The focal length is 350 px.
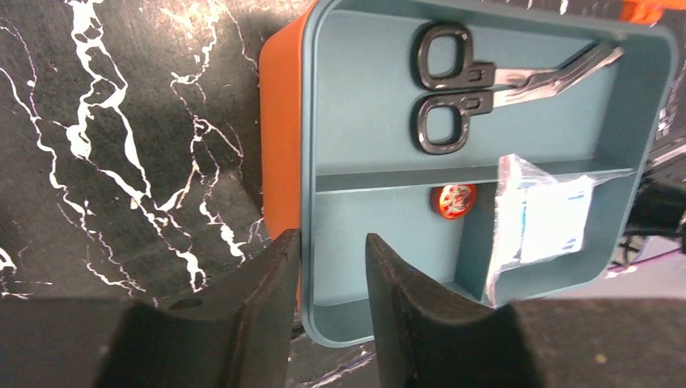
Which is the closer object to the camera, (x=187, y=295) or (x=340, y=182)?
(x=340, y=182)

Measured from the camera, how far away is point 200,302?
2.90 inches

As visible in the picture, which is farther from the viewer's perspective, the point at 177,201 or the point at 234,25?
the point at 177,201

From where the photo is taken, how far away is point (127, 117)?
219mm

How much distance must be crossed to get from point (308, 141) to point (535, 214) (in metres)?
0.151

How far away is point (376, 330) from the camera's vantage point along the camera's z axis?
114 mm

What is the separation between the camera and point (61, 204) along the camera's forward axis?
0.221 metres

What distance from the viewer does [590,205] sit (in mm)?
243

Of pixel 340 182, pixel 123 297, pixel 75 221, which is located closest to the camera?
pixel 340 182

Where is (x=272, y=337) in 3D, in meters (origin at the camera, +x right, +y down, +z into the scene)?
(-0.016, 0.035, 0.088)

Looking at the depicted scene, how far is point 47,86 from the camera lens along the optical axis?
200mm

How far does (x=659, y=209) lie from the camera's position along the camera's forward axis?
1.311 feet

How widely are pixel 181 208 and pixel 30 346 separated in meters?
0.232

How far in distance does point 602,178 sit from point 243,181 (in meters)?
0.240

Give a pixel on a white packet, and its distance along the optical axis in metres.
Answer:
(550, 217), 0.212 metres

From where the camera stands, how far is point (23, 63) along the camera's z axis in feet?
0.633

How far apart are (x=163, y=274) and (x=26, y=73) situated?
0.149m

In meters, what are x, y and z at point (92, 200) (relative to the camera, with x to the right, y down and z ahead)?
(-0.160, 0.002, 0.226)
